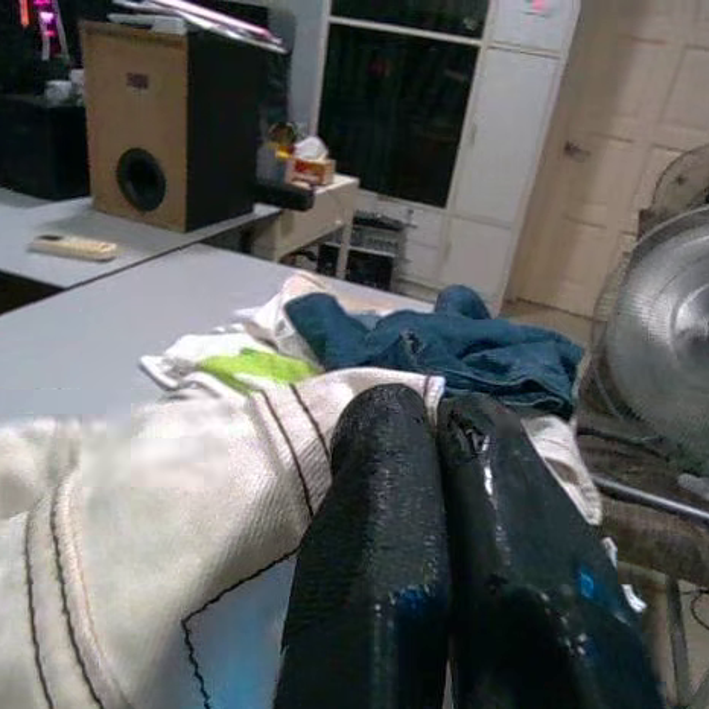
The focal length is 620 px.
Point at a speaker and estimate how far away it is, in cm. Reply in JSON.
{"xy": [186, 87], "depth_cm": 103.2}
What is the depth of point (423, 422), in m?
0.085
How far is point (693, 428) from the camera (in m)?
1.103
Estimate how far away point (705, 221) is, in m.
1.067
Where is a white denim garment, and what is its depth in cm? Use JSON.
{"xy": [72, 563], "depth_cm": 10.3}
